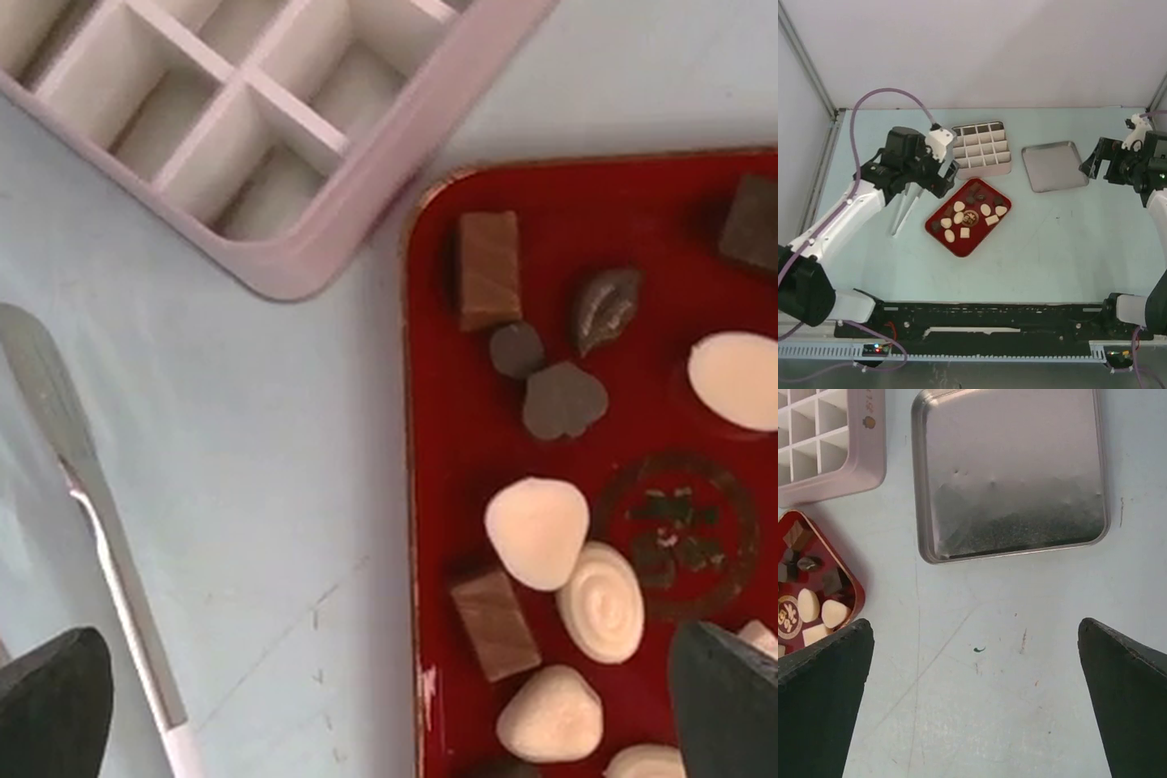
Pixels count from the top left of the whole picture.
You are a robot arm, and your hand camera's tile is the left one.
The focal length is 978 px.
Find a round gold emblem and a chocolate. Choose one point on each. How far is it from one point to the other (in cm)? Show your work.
Round gold emblem: at (676, 525), depth ≈ 31.8 cm
Chocolate: at (601, 599), depth ≈ 30.6 cm
Gap across the image ≈ 3.6 cm
Depth gap = 31.8 − 30.6 = 1.2 cm
Straight-line distance = √(gap across the image² + depth gap²) = √(3.6² + 1.2²) = 3.8 cm
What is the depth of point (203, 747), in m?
0.332
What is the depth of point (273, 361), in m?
0.334
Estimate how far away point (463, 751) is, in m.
0.321
